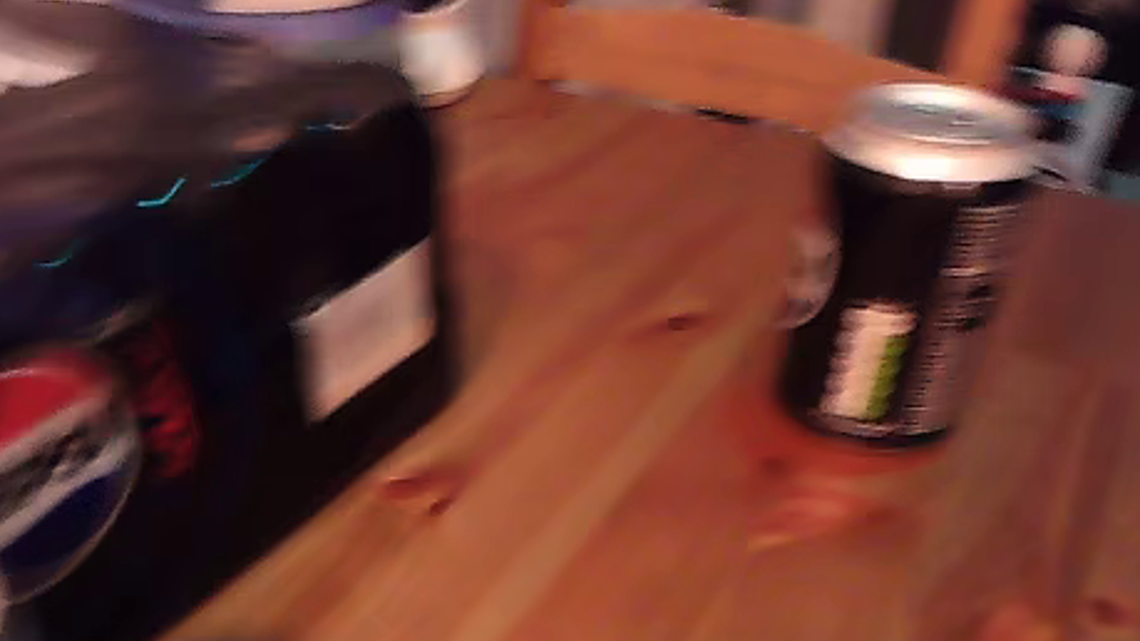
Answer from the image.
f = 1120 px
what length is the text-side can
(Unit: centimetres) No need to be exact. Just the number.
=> 12
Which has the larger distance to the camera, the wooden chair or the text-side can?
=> wooden chair
